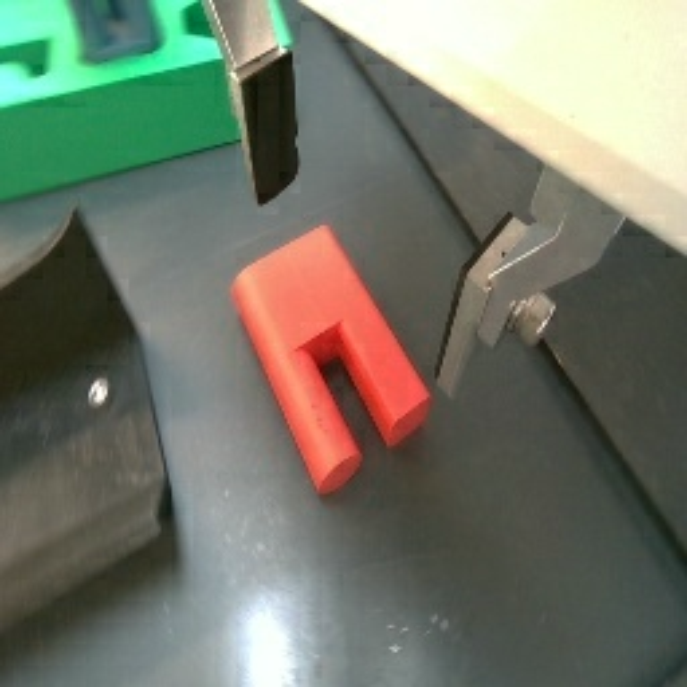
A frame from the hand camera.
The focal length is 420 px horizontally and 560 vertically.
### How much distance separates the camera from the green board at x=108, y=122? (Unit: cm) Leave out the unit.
27.7

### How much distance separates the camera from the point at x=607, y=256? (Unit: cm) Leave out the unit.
21.3

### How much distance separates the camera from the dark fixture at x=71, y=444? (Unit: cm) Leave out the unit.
20.5

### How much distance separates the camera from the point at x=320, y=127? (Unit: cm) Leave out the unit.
32.4

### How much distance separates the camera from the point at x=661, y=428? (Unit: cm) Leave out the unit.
19.2

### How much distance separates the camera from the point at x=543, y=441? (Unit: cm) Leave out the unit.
21.5

